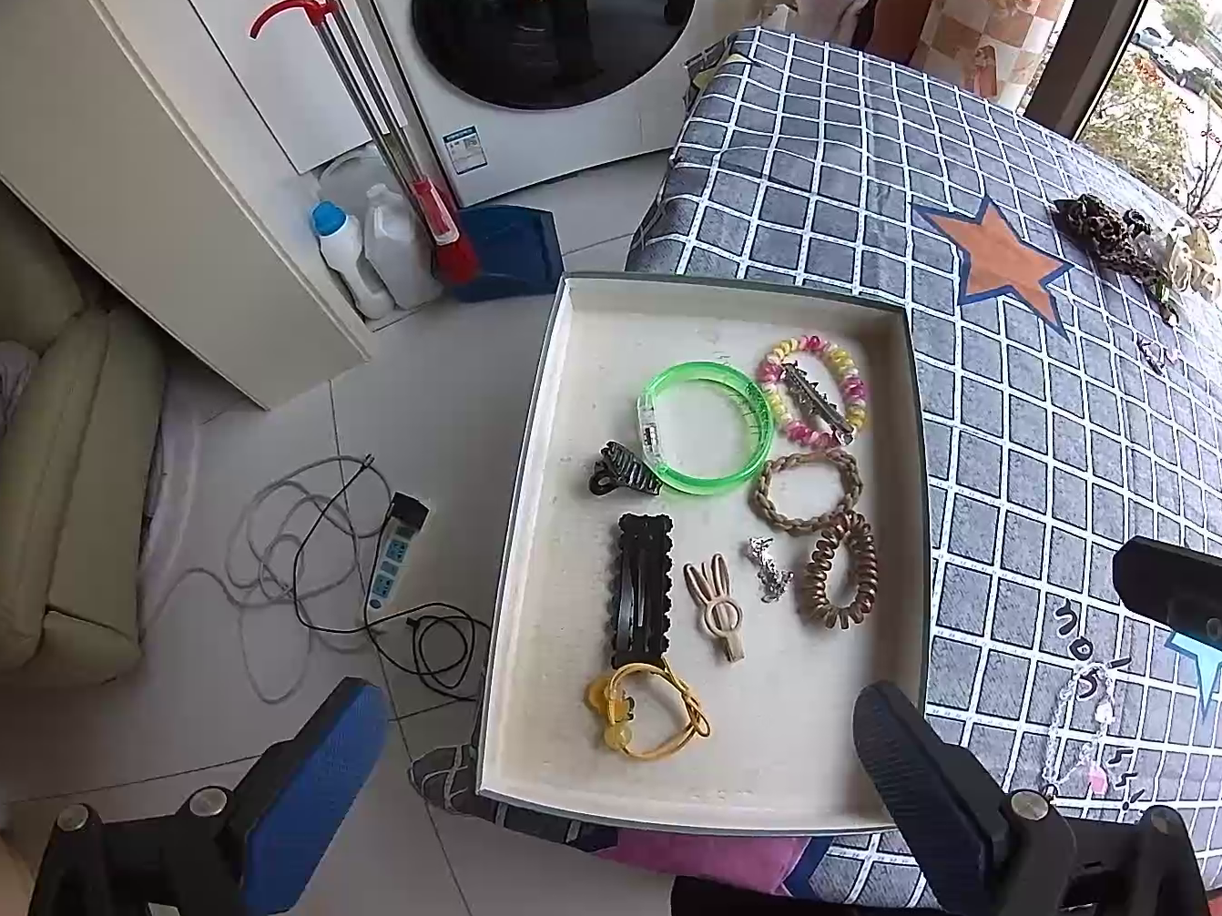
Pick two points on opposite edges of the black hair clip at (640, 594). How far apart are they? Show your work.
Actual size ~ 7.6 cm
Opposite edges: (640, 661), (642, 515)
Size in the image = sqrt((642 - 640)**2 + (661 - 515)**2) = 146 px
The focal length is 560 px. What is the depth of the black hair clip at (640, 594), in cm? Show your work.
Distance from the camera = focal length * actual size / size in the image = 560 * 7.6 / 146 = 29.2 cm
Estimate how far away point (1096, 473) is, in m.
0.290
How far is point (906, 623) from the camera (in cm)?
26.3
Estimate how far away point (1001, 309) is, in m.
0.329
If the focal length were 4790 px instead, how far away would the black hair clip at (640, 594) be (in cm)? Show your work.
Distance from the camera = focal length * actual size / size in the image = 4790 * 7.6 / 146 = 249.3 cm
